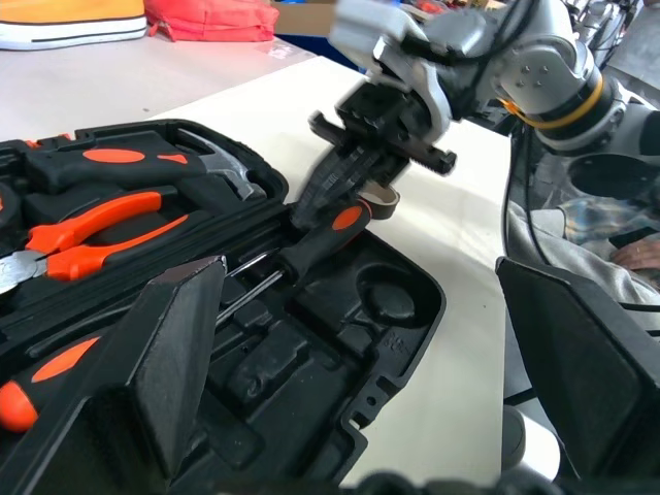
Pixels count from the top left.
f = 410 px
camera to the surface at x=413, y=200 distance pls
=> In camera coordinates, the surface at x=413, y=200 has a depth of 0.424 meters.
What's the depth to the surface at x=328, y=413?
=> Relative to the camera, the surface at x=328, y=413 sits at a depth of 0.200 meters.
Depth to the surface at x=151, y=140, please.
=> From the viewpoint of this photo, the surface at x=151, y=140 is 0.314 meters away.
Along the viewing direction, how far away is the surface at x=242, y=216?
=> The camera's distance to the surface at x=242, y=216 comes out to 0.275 meters.
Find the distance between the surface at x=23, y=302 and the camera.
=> The range from the camera to the surface at x=23, y=302 is 0.179 meters.
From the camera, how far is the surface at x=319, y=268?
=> The camera is separated from the surface at x=319, y=268 by 0.267 meters.
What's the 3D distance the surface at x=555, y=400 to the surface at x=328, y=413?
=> Taking depth into account, the surface at x=555, y=400 and the surface at x=328, y=413 are 0.141 meters apart.
